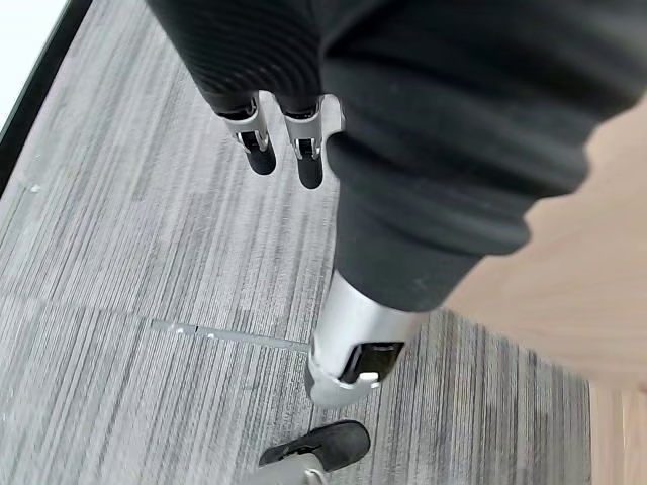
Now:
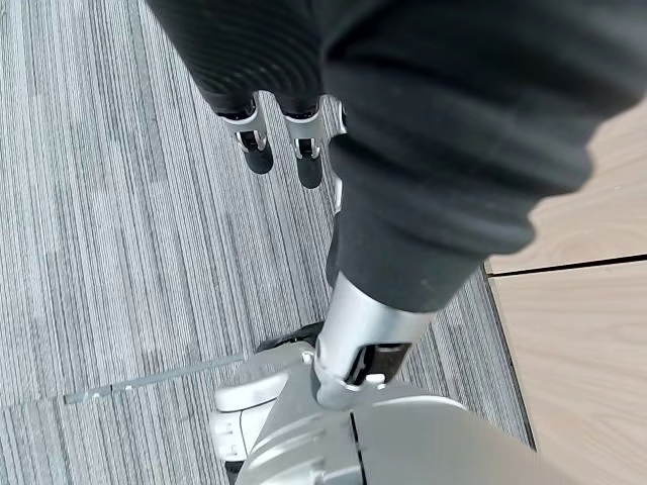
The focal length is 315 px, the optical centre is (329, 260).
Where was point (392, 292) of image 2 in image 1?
on the gripper
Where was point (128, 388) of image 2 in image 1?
[211, 336]
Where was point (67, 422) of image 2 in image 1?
[143, 345]
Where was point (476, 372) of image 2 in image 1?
[550, 471]
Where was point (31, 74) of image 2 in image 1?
hidden
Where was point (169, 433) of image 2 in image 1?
[228, 396]
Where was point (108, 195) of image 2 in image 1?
hidden
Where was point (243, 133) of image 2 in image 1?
on the gripper
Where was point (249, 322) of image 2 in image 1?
hidden
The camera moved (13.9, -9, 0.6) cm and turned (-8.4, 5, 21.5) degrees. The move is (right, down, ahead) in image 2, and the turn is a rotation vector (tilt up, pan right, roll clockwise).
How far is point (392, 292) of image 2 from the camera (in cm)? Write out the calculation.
Same point in image 1: it moves with the camera, so can't triangulate
Depth ≈ 7.0 cm
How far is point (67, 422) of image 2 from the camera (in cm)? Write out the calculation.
Same point in image 1: (143, 345)
Lens distortion: small
Corrected for the turn = (143, 345) rotated by (8.4, -5, -21.5) degrees = (151, 368)
Disparity in x = 151 - 67 = 84 px
Pixels from centre = 151 - 329 = -178 px
Depth = (focal length × move right - pixels from centre × move ahead) / disparity = (315 × 13.9 - (-178) × 0.6) / 84 = (4378.5 - (-106.8)) / 84 = 4485.3 / 84 = 53.4 cm
